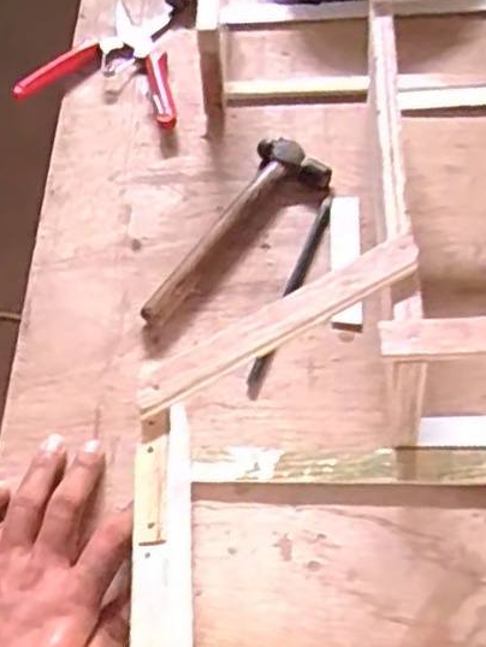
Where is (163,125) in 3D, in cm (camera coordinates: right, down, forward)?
(-6.5, -16.0, 64.0)

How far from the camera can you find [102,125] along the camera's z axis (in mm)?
656

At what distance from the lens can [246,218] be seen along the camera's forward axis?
59.4cm

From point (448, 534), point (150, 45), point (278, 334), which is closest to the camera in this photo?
point (278, 334)

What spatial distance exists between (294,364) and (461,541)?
14.6 cm

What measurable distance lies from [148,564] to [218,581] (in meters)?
0.09

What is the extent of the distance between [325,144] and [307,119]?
3.0 centimetres

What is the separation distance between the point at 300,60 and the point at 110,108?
0.551 feet

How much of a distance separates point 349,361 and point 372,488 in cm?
8.7

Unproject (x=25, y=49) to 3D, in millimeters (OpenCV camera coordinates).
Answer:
(-565, -714, 2026)

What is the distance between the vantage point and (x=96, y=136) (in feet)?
2.13

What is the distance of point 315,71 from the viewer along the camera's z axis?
2.203 ft

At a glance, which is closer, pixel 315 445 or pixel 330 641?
pixel 330 641

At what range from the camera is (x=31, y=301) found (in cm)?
56.7

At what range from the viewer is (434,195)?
23.70 inches

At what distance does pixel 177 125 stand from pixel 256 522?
0.33 m

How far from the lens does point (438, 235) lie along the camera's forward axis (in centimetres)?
58.1

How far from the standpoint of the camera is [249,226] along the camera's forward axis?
1.931ft

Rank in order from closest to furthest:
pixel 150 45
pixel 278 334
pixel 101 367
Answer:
pixel 278 334 < pixel 101 367 < pixel 150 45

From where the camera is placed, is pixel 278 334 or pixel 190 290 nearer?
pixel 278 334

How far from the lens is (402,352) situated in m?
0.42

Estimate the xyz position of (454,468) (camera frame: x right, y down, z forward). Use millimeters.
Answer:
(122, 84, 486)
